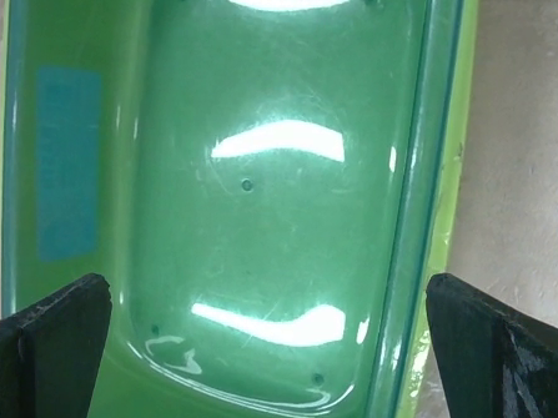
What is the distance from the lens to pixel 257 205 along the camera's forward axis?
14.21 inches

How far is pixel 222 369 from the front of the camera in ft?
1.250

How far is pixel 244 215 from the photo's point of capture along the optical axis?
0.366 meters

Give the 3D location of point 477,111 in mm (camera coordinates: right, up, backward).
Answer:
(111, 54, -306)

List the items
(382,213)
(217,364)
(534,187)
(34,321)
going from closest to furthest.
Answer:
(34,321)
(534,187)
(382,213)
(217,364)

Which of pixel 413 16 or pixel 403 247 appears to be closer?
pixel 403 247

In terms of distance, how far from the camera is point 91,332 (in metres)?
0.134

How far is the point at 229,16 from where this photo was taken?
357 millimetres

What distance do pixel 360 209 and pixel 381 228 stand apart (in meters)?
0.018

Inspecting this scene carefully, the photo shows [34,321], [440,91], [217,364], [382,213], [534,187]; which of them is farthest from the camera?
[217,364]

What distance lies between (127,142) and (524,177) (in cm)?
26.3

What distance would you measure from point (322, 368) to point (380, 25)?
0.215m

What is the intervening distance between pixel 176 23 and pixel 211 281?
0.586 feet

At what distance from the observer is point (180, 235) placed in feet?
1.269

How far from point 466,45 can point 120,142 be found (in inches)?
9.90

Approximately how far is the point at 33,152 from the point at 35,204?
3.2 centimetres

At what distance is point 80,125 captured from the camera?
1.180 feet

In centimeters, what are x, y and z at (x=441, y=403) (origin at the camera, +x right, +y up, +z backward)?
(10.0, -12.0, -33.1)

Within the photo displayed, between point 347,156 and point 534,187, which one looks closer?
point 534,187

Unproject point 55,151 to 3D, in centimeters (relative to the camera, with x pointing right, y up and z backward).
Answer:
(-14.3, 3.6, -34.5)

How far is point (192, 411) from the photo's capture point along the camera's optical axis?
377 mm

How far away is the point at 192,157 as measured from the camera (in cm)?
37.8

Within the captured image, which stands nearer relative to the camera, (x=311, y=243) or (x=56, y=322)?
(x=56, y=322)
